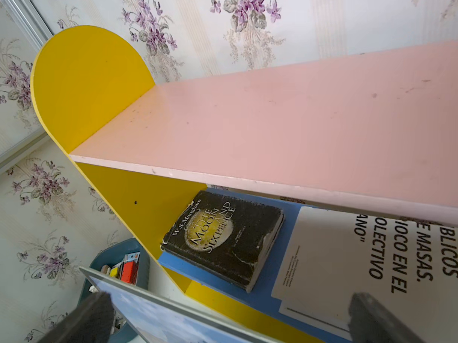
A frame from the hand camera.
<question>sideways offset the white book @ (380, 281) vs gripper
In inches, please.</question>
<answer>right by 7.5 in</answer>
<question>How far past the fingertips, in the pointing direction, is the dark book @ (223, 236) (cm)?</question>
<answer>30.8 cm</answer>
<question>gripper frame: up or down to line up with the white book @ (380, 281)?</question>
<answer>down</answer>
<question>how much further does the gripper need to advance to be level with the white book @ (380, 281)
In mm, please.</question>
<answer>157 mm</answer>
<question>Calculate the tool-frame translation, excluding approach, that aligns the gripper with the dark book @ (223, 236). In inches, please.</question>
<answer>left by 0.2 in, down by 9.7 in</answer>
